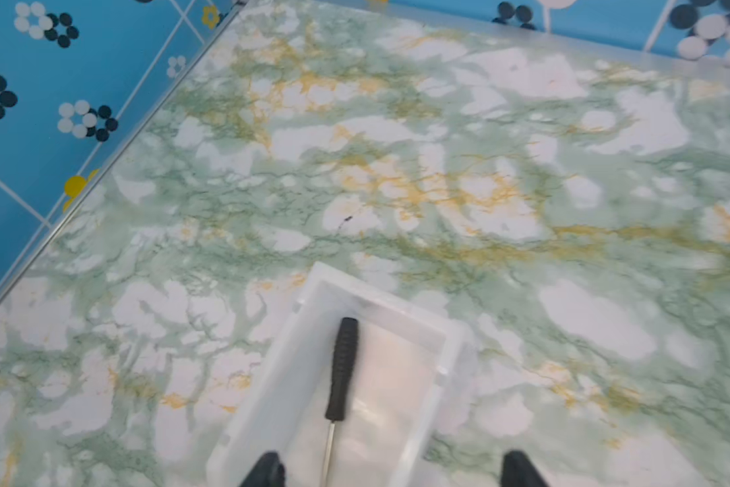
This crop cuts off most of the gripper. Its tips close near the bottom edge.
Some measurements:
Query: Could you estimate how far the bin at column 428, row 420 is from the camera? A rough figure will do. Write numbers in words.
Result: Twenty-six centimetres
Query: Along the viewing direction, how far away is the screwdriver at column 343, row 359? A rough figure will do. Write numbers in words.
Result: Thirty-five centimetres
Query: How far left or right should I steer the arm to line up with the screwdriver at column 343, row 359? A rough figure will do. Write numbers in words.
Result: Left: three centimetres
